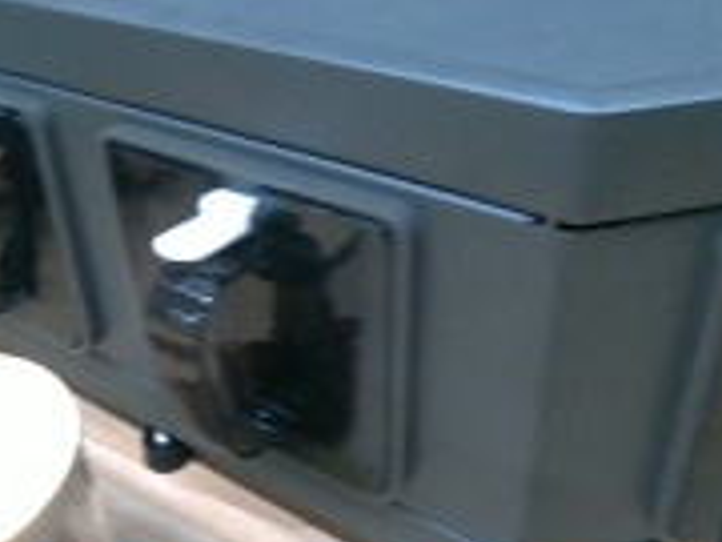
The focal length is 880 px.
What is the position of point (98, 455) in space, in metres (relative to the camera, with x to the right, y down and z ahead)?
(-0.089, 0.063, 0.285)

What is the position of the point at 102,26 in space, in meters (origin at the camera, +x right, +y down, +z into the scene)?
(-0.057, -0.054, 0.192)

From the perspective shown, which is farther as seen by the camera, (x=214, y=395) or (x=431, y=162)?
(x=214, y=395)

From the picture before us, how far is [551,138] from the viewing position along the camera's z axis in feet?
0.476

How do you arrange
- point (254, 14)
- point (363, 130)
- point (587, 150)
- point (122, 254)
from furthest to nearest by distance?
point (254, 14), point (122, 254), point (363, 130), point (587, 150)

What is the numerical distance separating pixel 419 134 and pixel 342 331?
4.9cm

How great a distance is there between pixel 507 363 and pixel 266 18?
0.410 feet

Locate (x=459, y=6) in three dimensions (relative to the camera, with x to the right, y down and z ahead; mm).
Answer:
(25, -70, 244)

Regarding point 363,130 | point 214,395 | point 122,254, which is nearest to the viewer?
point 363,130

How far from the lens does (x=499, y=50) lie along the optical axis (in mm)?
216

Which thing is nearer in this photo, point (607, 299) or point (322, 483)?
point (607, 299)

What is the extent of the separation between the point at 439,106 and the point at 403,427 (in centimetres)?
7.5

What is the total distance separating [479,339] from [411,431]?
0.036 meters

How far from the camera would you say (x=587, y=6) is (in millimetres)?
238

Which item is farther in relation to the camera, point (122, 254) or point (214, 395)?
point (122, 254)

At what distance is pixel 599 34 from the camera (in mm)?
222

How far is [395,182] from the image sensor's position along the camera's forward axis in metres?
0.167

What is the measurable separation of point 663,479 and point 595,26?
0.110 m

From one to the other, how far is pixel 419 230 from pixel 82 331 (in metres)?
0.131

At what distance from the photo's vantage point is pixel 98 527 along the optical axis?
192 mm

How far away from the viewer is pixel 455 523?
207 millimetres

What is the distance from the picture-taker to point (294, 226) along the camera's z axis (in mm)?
180

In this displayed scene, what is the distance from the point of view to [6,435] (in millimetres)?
178
